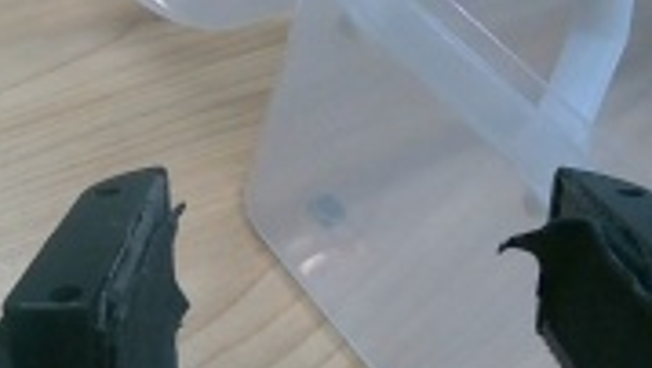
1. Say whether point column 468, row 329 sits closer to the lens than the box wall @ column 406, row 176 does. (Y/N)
N
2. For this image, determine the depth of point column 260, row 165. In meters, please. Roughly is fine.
0.24
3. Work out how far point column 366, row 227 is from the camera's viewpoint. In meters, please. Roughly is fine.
0.21
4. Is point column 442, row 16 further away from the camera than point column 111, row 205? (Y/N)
Y
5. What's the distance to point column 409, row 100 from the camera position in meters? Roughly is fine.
0.19
